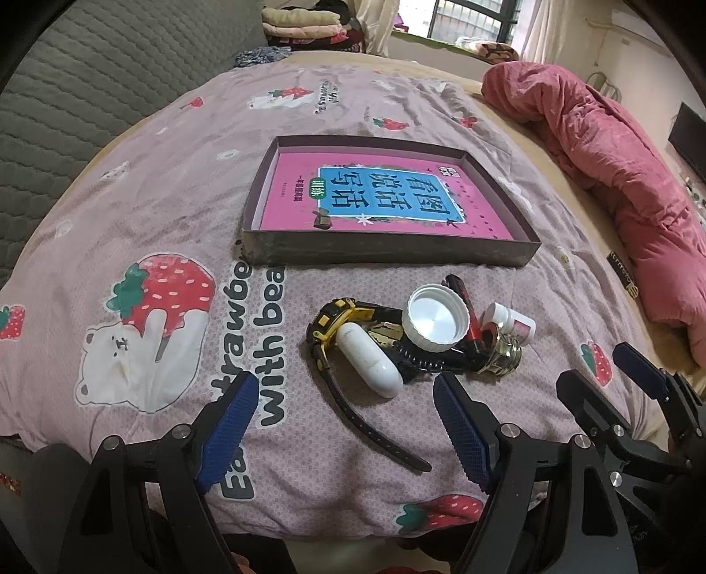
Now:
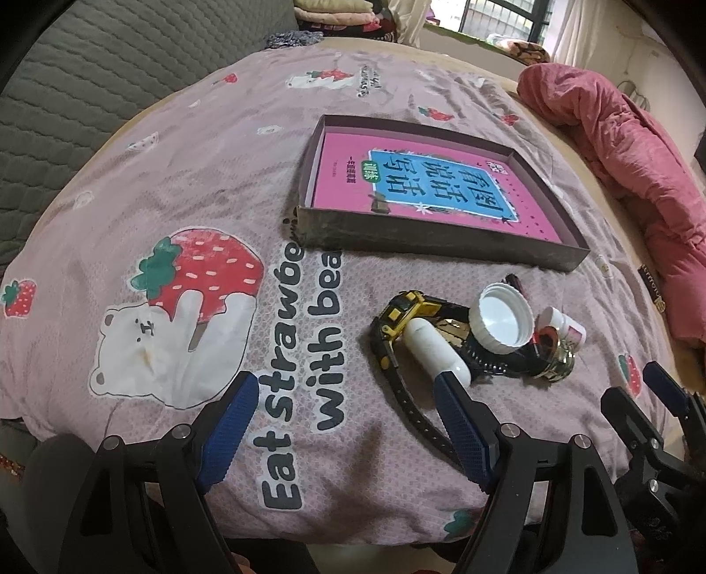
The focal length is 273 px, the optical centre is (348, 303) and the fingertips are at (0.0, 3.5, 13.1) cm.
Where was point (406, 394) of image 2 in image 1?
[338, 392]
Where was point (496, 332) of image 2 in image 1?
[426, 331]
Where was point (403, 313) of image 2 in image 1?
[332, 319]
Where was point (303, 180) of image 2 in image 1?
[249, 204]
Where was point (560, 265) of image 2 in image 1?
[510, 261]
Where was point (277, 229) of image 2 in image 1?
[229, 250]
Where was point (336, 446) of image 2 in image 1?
[278, 440]
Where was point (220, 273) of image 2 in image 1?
[181, 293]
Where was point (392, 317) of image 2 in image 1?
[322, 323]
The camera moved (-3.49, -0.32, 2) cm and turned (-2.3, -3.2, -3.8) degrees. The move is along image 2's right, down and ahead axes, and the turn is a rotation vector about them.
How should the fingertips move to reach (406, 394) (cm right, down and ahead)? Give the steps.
In image 1: (338, 392)
Lens distortion: small
With the camera's turn undone = (338, 392) rotated by (2.3, 3.2, 3.8) degrees = (348, 380)
Shift in x = 348 - 406 = -58 px
Pixels from centre = 348 - 348 = 0 px
Depth = (focal length * move right - pixels from centre * move ahead) / shift = (273 * (-3.49) - 0 * 2) / (-58) = (-952.77 - 0) / (-58) = -952.77 / (-58) = 16.4 cm
Right of the camera: about 3.7 cm
Down from the camera: about 5.8 cm
From the fingertips = (right, down, depth) - fingertips = (3.7, 5.8, 16.4) - (0.0, 3.5, 13.1) = (3.7, 2.3, 3.3) cm
Is that point where the fingertips would close? no
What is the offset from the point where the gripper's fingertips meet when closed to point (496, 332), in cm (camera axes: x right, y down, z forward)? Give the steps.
In image 1: (426, 331)
Lens distortion: too large to triangulate
Depth by eye: about 16.9 cm
Right of the camera: about 10.3 cm
Down from the camera: about 2.0 cm
From the fingertips = (right, down, depth) - fingertips = (10.3, 2.0, 16.9) - (0.0, 3.5, 13.1) = (10.3, -1.5, 3.8) cm
Is that point where the fingertips would close? no
